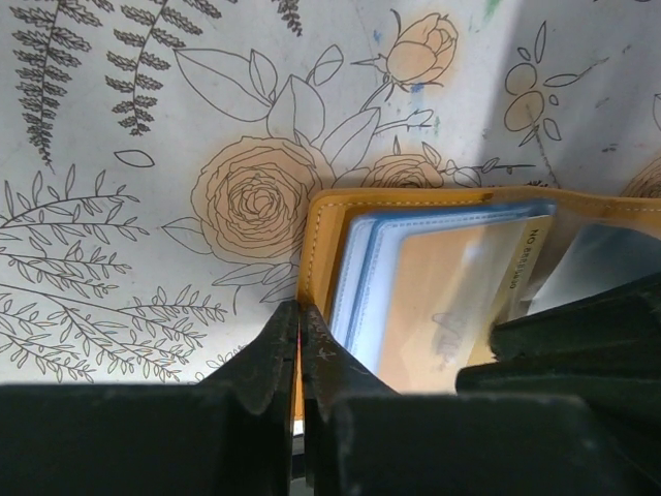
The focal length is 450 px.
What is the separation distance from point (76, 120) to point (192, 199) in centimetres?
3.3

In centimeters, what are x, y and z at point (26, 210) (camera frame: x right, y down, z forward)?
(-7.7, -1.0, 10.7)

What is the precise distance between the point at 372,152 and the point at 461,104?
2.8 cm

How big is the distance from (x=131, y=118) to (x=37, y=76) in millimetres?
20

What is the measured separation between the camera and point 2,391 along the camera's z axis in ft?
0.106

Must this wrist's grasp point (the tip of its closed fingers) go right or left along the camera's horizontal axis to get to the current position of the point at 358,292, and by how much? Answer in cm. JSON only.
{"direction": "right", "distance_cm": 2.0}

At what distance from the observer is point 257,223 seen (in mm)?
128

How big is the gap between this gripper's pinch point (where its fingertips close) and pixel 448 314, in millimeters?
54

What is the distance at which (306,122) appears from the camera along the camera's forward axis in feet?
0.379

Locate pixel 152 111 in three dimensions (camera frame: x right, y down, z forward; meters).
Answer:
(-0.042, -0.033, 0.103)

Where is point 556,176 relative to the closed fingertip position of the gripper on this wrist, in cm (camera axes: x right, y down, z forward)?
(8.5, -4.4, 0.1)

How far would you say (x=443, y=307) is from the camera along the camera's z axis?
0.509ft

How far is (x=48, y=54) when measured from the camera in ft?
0.298

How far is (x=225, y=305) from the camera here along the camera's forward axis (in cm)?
14.1

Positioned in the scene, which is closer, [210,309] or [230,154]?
[230,154]

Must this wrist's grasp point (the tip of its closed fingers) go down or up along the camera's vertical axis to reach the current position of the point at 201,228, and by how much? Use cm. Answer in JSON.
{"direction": "up", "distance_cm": 2.6}

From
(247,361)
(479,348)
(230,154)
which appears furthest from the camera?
(479,348)

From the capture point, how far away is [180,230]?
122mm

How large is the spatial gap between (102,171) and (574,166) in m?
0.143

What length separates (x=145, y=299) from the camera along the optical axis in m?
0.132

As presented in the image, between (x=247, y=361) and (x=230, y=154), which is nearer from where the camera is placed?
(x=247, y=361)

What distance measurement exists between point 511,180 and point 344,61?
0.069 m

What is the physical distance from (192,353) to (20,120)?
8.7cm

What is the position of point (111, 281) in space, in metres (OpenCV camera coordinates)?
(-0.064, 0.010, 0.125)

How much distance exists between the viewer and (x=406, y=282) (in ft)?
0.470

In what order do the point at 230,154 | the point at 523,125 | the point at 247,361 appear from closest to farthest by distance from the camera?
the point at 247,361, the point at 230,154, the point at 523,125
